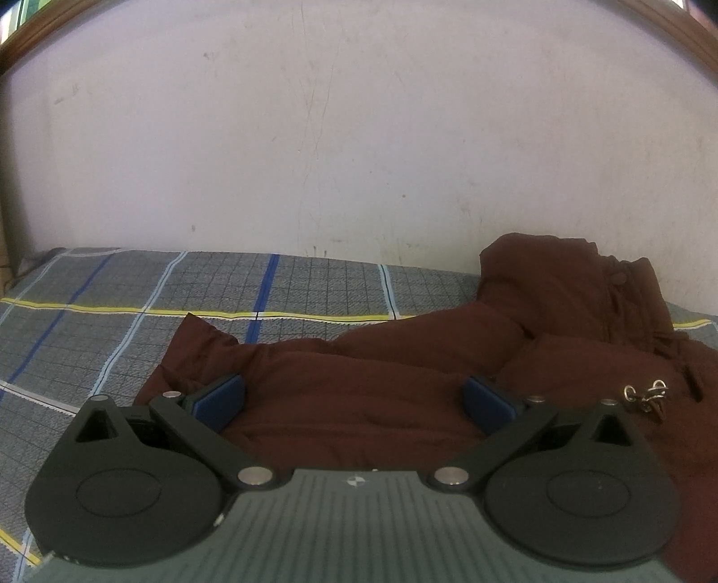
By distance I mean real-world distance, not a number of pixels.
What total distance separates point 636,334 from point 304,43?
1.173 ft

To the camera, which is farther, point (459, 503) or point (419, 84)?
point (419, 84)

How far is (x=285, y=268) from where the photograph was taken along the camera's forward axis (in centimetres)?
31.2

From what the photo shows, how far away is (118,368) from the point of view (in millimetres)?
191

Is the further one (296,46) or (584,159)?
(584,159)

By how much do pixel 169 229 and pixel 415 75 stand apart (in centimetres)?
28.2

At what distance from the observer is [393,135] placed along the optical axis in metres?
0.262

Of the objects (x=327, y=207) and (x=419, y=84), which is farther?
(x=327, y=207)

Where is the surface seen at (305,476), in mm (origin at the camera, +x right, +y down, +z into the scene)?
(-10, 35, 62)

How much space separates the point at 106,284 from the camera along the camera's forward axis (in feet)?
0.908

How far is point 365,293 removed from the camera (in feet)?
0.960

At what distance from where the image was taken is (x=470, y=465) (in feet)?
0.215

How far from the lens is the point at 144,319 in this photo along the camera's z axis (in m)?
0.240

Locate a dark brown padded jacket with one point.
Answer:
(404, 395)

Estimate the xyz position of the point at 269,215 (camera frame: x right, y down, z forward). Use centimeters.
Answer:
(-8.2, -8.7, 30.3)

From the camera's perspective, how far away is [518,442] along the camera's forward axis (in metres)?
0.072

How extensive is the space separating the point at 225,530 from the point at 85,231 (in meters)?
0.421

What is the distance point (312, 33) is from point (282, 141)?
103 millimetres
